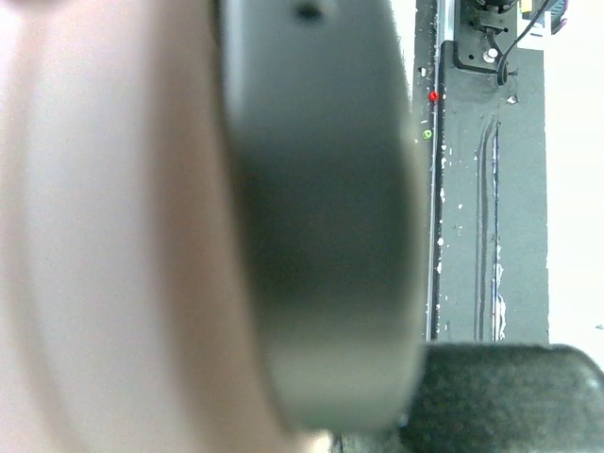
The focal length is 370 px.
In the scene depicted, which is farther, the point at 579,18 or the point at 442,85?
the point at 579,18

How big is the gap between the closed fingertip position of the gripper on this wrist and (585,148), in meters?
0.420

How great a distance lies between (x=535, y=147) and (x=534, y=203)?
62 millimetres

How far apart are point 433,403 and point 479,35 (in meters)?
0.470

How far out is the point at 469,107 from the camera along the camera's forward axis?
39.3cm

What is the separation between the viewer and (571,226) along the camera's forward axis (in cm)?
38.9

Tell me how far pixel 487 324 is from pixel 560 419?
1.240ft

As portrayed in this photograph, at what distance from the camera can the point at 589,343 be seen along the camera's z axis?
373 mm

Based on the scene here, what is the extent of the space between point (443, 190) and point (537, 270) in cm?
12.7

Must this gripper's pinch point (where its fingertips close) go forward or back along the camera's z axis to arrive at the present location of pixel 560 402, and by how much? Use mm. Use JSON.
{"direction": "back", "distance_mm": 118}

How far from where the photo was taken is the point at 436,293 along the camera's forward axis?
0.363m

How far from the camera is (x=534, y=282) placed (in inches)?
14.69

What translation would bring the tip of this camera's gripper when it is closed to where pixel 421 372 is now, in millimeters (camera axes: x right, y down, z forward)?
(13, -6, -115)

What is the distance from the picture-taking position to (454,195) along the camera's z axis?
0.378m

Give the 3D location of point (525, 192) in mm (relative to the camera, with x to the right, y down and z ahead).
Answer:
(235, -39, 386)

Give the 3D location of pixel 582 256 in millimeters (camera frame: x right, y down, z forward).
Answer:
(296, 28, 386)

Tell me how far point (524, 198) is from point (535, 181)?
0.024m

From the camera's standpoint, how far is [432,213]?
1.232ft

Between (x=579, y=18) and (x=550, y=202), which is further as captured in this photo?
(x=579, y=18)

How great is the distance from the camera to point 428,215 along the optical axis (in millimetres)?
377

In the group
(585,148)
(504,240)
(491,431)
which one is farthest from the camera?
(585,148)

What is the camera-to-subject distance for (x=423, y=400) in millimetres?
34

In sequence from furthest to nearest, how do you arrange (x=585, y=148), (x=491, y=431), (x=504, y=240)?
(x=585, y=148) → (x=504, y=240) → (x=491, y=431)

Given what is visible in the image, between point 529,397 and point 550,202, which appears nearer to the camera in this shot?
point 529,397

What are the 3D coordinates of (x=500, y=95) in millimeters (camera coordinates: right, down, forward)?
(215, -146, 398)

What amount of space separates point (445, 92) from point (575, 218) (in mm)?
193
